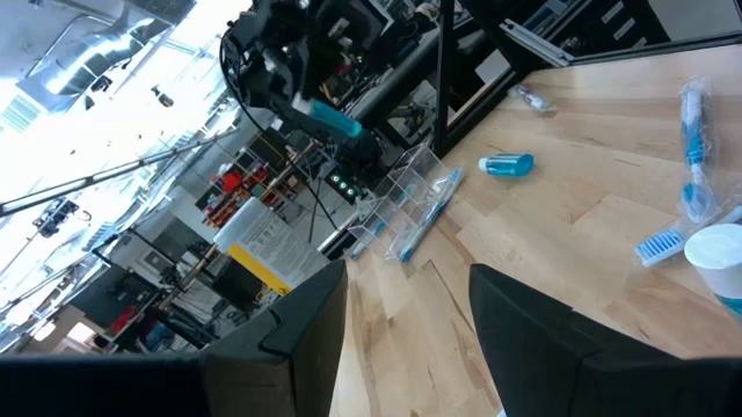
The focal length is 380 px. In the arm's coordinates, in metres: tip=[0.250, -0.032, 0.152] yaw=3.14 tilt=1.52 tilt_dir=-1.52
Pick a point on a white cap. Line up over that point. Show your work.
White cap: pixel (714, 243)
Spot straight below the gripper: below the picture
Offset right in the picture ≈ 0.087 m
Offset up in the picture ≈ 0.046 m
Picture right, in the arm's axes = (cos(yaw), sin(yaw)) = (cos(3.14), sin(3.14)) = (-1.000, 0.002)
Picture up, in the arm's axes = (-sin(yaw), cos(yaw)) = (-0.002, -1.000)
Move = offset right * picture right + offset up * picture up = 0.087 * (-1.000, 0.002) + 0.046 * (-0.002, -1.000) = (-0.087, -0.046) m
New position = tip + move = (0.250, -0.032) + (-0.087, -0.046) = (0.163, -0.078) m
Length of the move = sqrt((-0.087)^2 + (-0.046)^2) = 0.098 m
Already lined up (within 0.02 m)? 0.098 >= 0.02, so no
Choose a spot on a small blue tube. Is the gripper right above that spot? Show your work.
Small blue tube: pixel (506, 163)
Spot straight below the gripper: below the picture
Offset right in the picture ≈ 0.057 m
Offset up in the picture ≈ 0.275 m
Picture right, in the arm's axes = (cos(yaw), sin(yaw)) = (cos(3.14), sin(3.14)) = (-1.000, 0.002)
Picture up, in the arm's axes = (-sin(yaw), cos(yaw)) = (-0.002, -1.000)
Move = offset right * picture right + offset up * picture up = 0.057 * (-1.000, 0.002) + 0.275 * (-0.002, -1.000) = (-0.058, -0.275) m
New position = tip + move = (0.250, -0.032) + (-0.058, -0.275) = (0.192, -0.307) m
Length of the move = sqrt((-0.058)^2 + (-0.275)^2) = 0.281 m
Lined up (within 0.02 m)? 0.281 >= 0.02, so no
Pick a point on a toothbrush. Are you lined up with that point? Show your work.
Toothbrush: pixel (663, 244)
Spot straight below the gripper: below the picture
Offset right in the picture ≈ 0.085 m
Offset up in the picture ≈ 0.096 m
Picture right, in the arm's axes = (cos(yaw), sin(yaw)) = (cos(3.14), sin(3.14)) = (-1.000, 0.002)
Picture up, in the arm's axes = (-sin(yaw), cos(yaw)) = (-0.002, -1.000)
Move = offset right * picture right + offset up * picture up = 0.085 * (-1.000, 0.002) + 0.096 * (-0.002, -1.000) = (-0.085, -0.096) m
New position = tip + move = (0.250, -0.032) + (-0.085, -0.096) = (0.165, -0.128) m
Length of the move = sqrt((-0.085)^2 + (-0.096)^2) = 0.128 m
Lined up (within 0.02 m)? 0.128 >= 0.02, so no
